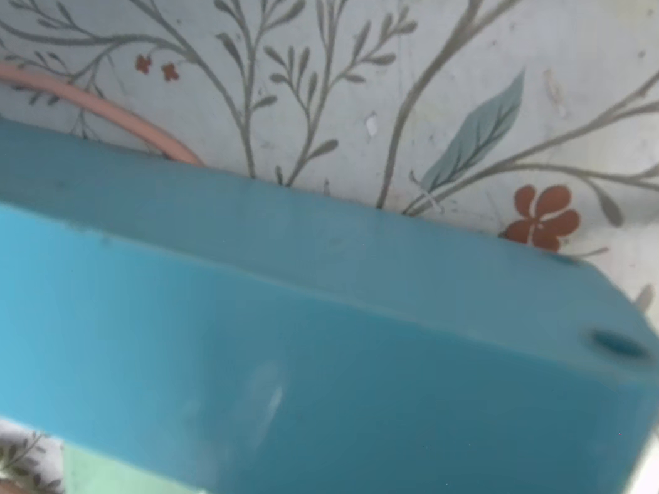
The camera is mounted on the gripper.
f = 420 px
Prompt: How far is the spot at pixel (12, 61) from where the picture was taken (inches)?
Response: 4.7 inches

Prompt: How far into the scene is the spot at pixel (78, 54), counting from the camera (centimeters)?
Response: 11.4 centimeters

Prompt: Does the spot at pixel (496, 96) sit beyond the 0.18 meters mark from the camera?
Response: no

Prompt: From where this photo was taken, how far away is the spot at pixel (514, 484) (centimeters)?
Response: 5.0 centimeters

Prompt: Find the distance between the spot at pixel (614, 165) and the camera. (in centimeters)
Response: 8.1 centimeters

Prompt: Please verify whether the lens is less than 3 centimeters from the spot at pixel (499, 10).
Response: no

